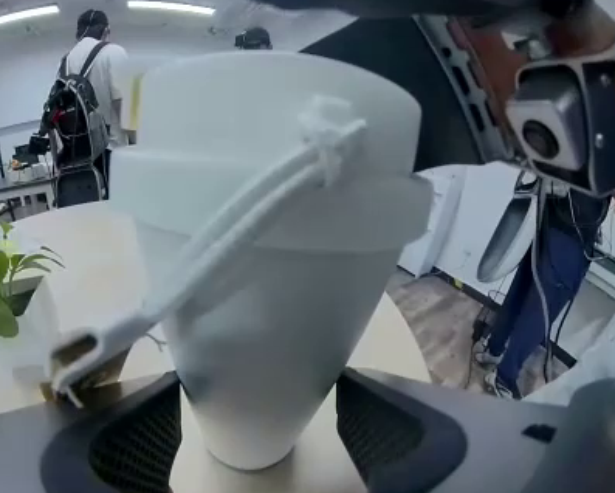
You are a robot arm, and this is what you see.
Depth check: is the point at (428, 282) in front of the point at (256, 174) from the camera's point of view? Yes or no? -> No
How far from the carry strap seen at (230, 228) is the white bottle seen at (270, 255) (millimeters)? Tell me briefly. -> About 8 mm.
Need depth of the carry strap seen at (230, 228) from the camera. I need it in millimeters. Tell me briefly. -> Maybe 33 mm.
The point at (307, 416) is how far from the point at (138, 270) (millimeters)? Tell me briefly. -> ~313 mm
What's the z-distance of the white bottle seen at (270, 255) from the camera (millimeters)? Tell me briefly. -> Approximately 36 mm.
